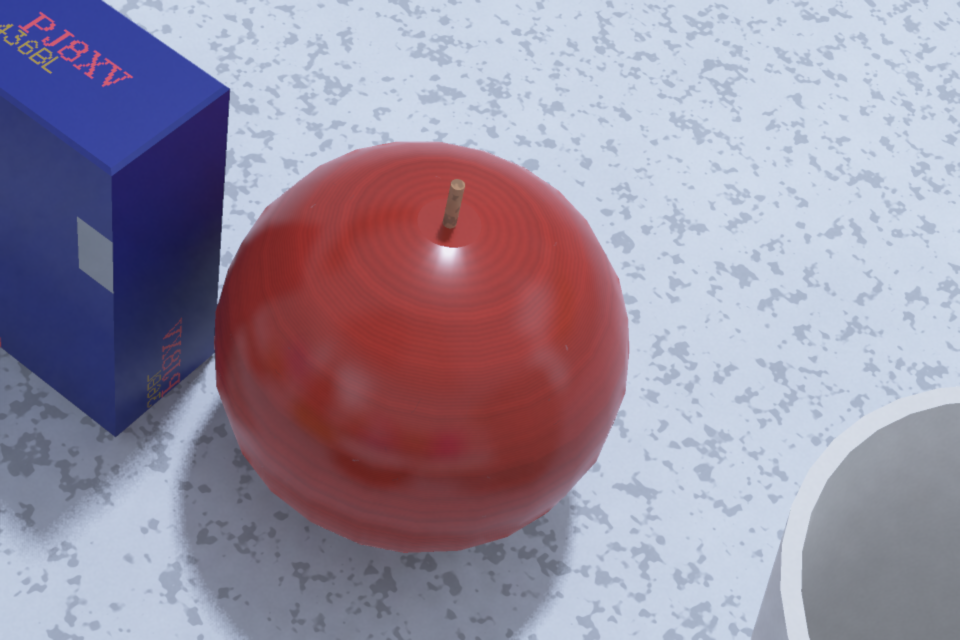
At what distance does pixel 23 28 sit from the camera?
1.002 ft

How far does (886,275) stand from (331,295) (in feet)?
0.555

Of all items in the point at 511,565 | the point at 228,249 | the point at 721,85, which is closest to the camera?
the point at 511,565

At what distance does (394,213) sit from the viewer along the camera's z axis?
304 mm

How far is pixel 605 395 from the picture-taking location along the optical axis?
314 mm

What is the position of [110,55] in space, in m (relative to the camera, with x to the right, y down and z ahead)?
(-0.065, -0.047, 0.305)

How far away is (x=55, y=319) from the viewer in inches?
13.22

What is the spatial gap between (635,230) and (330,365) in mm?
133

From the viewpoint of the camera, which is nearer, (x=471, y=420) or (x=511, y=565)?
(x=471, y=420)

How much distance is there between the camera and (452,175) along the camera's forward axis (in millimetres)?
313

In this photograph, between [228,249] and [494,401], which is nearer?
[494,401]

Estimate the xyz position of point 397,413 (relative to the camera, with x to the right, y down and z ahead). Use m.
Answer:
(-0.014, 0.016, 0.295)

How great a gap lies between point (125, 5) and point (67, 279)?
128 mm

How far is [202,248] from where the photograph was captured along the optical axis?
33.4 cm

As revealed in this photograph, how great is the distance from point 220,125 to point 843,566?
0.134 metres

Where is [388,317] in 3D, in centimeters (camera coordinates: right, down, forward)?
(-1.6, 0.0, 29.5)

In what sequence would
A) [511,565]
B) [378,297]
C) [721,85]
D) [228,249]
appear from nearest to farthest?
[378,297] → [511,565] → [228,249] → [721,85]

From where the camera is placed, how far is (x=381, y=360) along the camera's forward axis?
0.965 ft

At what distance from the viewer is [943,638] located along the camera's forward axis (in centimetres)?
31.1

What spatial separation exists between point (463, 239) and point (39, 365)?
10.4 centimetres

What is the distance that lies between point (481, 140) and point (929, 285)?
4.47 inches

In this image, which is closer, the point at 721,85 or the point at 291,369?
the point at 291,369

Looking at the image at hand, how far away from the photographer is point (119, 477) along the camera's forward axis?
0.347 m
